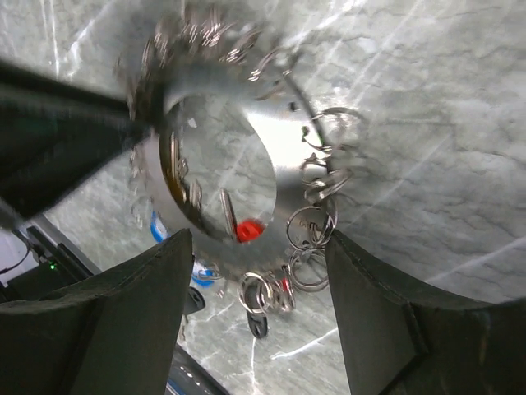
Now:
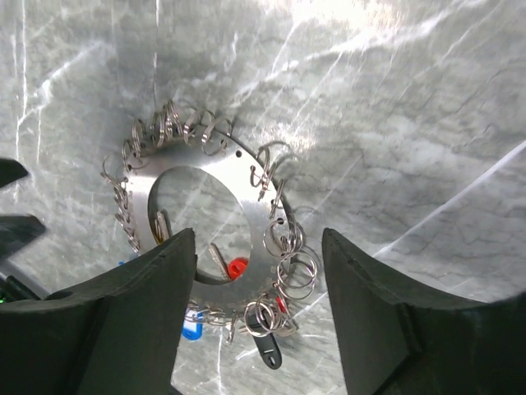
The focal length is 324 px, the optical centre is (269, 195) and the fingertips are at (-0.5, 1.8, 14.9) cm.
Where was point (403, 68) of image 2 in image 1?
out of view
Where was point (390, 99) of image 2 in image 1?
[513, 46]
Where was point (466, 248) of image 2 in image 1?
out of view
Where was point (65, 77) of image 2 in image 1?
[91, 38]
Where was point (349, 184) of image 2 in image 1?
[429, 173]
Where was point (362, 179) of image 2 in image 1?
[449, 167]
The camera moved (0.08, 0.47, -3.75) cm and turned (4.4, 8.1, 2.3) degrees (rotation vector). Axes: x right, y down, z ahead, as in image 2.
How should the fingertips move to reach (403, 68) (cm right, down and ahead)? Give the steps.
In image 1: out of view, so can't triangulate
Estimated depth ≈ 13.3 cm
Right of the camera = (x - centre x) × depth / focal length = (403 - 269) × 13.3 / 324 = 5.5 cm
Down from the camera = (y - centre y) × depth / focal length = (68 - 195) × 13.3 / 324 = -5.2 cm
From the fingertips = (right, down, depth) - fingertips = (5.5, -5.2, 13.3) - (-0.5, 1.8, 14.9) = (6.0, -7.0, -1.6) cm
Between the fingers? no
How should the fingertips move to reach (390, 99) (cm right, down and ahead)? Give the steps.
In image 1: (513, 46)
Lens distortion: small
With the camera's turn undone = (513, 46) rotated by (-4.4, -8.1, -2.3) degrees = (437, 79)
Parallax in x = 437 - 390 = 47 px
Pixels from centre = 437 - 269 = 168 px
Depth = (focal length × move right - pixels from centre × move ahead) / parallax = (324 × 0.08 - 168 × (-3.75)) / 47 = (25.92 - (-630)) / 47 = 655.92 / 47 = 14.0 cm
Right of the camera = (x - centre x) × depth / focal length = (390 - 269) × 14.0 / 324 = 5.2 cm
Down from the camera = (y - centre y) × depth / focal length = (99 - 195) × 14.0 / 324 = -4.1 cm
From the fingertips = (right, down, depth) - fingertips = (5.2, -4.1, 14.0) - (-0.5, 1.8, 14.9) = (5.7, -5.9, -0.9) cm
Between the fingers? no
